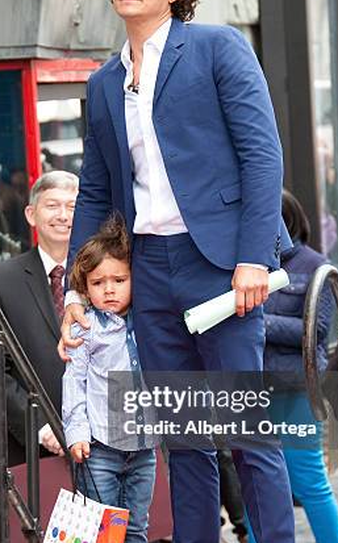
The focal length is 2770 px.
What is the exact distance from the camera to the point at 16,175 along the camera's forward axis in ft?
46.2

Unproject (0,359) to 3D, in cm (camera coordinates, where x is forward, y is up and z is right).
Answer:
(914, -29, -56)

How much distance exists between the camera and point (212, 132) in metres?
7.45

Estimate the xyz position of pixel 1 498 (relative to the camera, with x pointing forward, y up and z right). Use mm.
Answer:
(9284, -763, -560)

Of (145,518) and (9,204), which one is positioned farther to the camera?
(9,204)

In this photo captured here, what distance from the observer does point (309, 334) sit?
8.27 meters

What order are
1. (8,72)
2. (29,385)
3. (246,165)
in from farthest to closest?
(8,72)
(29,385)
(246,165)

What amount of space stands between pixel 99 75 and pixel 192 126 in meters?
0.43

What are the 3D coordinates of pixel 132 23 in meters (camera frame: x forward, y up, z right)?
(7.55, 0.68, -0.10)

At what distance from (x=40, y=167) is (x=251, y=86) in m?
6.63

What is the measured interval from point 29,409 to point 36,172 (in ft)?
15.1

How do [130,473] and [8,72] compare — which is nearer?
[130,473]

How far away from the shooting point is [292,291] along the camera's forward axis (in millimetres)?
11832

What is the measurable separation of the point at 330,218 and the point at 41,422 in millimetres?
8719

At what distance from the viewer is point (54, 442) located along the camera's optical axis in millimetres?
9936

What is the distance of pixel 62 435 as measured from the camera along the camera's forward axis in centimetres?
930

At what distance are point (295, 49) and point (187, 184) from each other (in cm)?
1114

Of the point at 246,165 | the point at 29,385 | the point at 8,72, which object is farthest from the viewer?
the point at 8,72

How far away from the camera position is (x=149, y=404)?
7717 mm

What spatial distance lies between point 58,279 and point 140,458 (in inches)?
98.7

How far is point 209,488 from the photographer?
24.9 ft

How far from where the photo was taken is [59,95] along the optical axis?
14304 mm

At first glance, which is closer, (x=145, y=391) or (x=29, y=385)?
(x=145, y=391)
